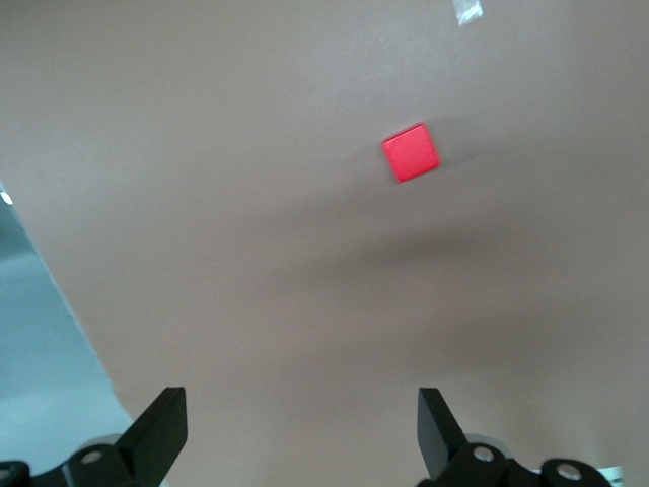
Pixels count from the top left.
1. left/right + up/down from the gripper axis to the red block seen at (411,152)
right by 9.8 centimetres, then up by 14.1 centimetres
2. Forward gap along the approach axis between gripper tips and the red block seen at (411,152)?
approximately 26.6 centimetres
